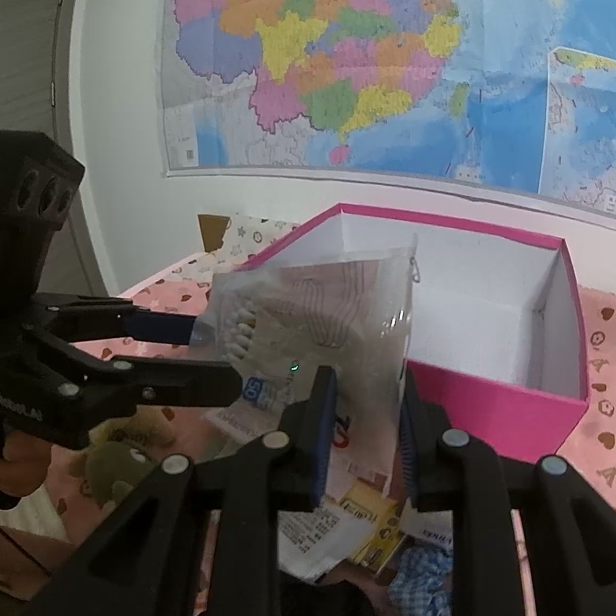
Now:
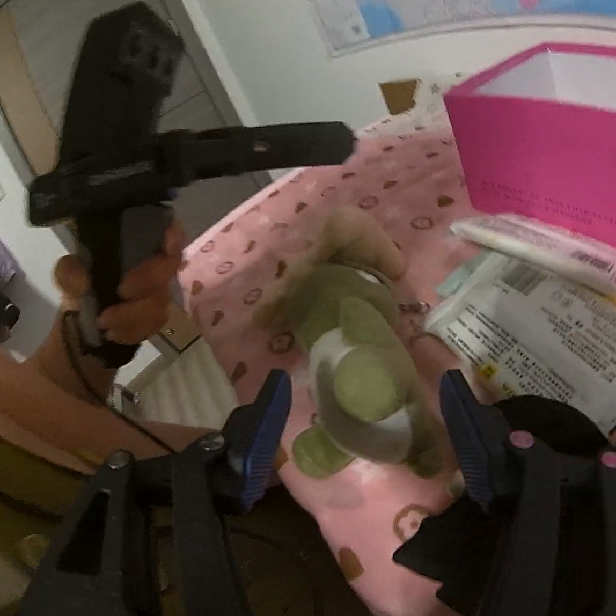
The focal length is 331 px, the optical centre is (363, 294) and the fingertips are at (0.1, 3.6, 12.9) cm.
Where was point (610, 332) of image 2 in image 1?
[308, 515]
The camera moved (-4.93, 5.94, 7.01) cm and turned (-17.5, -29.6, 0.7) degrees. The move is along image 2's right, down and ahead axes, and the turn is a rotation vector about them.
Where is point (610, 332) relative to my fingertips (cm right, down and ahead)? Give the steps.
Match in image 1: (308, 515)
Lens distortion: too large to triangulate
Depth ≈ 11.8 cm
Right of the camera ≈ 11.2 cm
Down from the camera ≈ 1.7 cm
From the fingertips = (right, down, depth) − fingertips = (11.2, 1.7, 11.8) − (0.1, 3.6, 12.9) = (11.1, -1.9, -1.1) cm
Between the fingers? no
